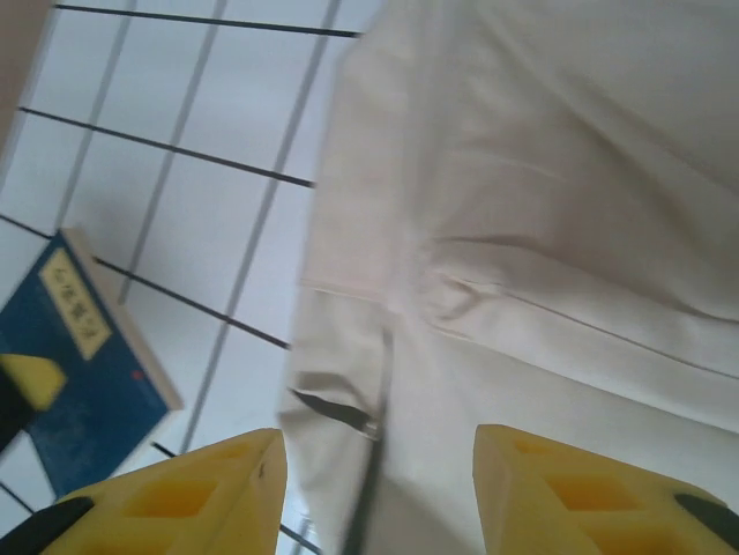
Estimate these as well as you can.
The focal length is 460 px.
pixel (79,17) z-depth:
40.4 centimeters
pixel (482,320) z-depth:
21.6 centimeters
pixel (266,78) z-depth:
31.3 centimeters
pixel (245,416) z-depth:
28.7 centimeters
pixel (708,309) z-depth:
17.9 centimeters
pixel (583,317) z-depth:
19.8 centimeters
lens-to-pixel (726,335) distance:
17.6 centimeters
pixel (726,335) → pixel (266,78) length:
29.9 centimeters
